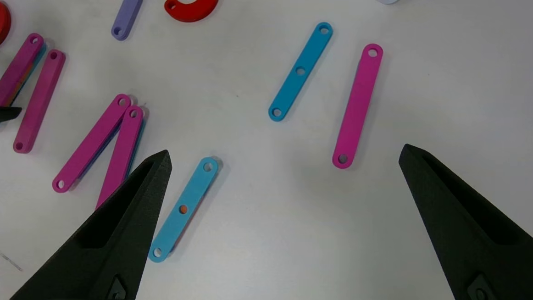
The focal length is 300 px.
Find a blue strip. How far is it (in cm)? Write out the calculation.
Location: (320, 37)
Edge pixels: (273, 119), (328, 23)
Apparent span = √((328 - 273)² + (119 - 23)²) = 111 px
Real span ≈ 12.0 cm
Distance from the camera = focal length · real span / apparent span = 300 · 12.0 / 111 = 32.4 cm
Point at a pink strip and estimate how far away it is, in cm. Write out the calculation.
Location: (355, 115)
Edge pixels: (340, 167), (375, 44)
Apparent span = √((375 - 340)² + (167 - 44)²) = 128 px
Real span ≈ 13.3 cm
Distance from the camera = focal length · real span / apparent span = 300 · 13.3 / 128 = 31.2 cm
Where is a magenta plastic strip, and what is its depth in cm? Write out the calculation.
Location: (98, 136)
Edge pixels: (57, 192), (128, 97)
Apparent span = √((128 - 57)² + (192 - 97)²) = 119 px
Real span ≈ 12.9 cm
Distance from the camera = focal length · real span / apparent span = 300 · 12.9 / 119 = 32.5 cm
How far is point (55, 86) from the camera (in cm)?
35.2
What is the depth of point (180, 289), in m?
0.305
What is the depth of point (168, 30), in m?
0.345
